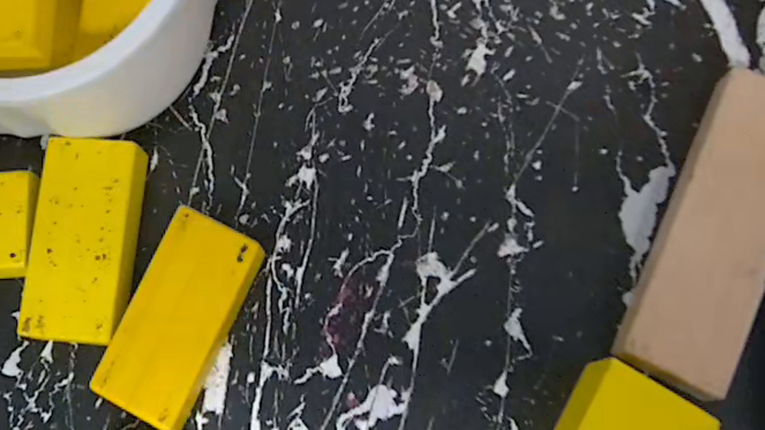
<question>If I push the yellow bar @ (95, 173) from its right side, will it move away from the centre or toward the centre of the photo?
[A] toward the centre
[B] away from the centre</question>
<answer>B</answer>
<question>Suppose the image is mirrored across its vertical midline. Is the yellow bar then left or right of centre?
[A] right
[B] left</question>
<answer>A</answer>
